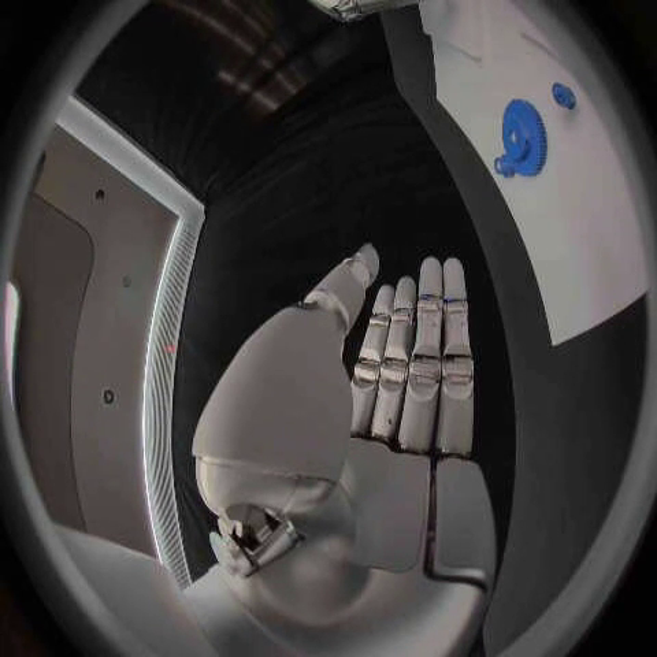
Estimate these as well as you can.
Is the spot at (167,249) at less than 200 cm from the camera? yep
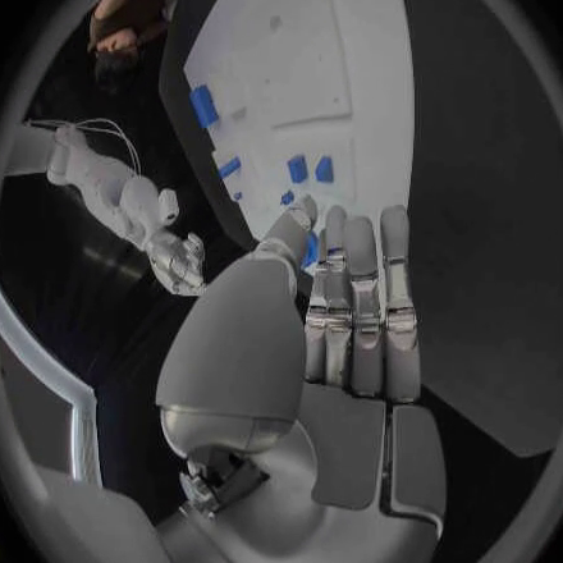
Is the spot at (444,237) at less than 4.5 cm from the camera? nope
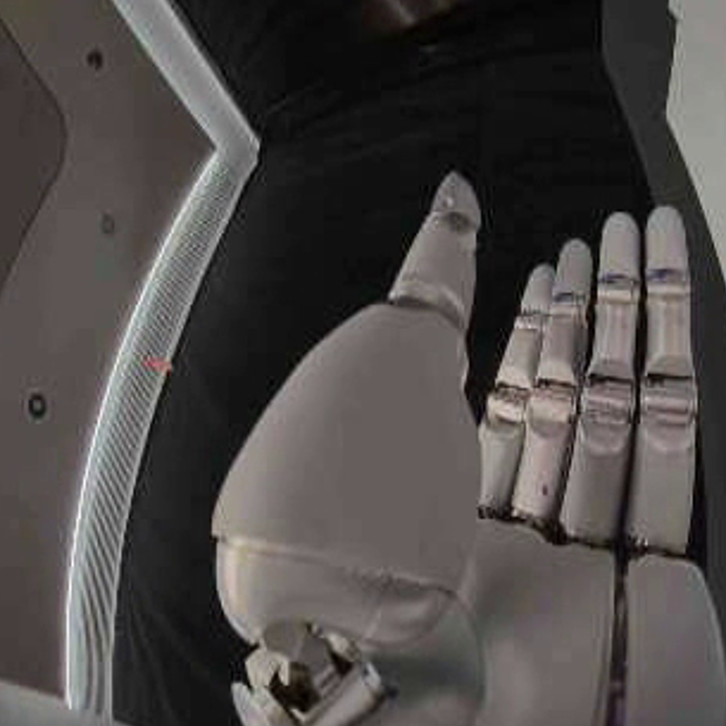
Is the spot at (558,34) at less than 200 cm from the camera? yep
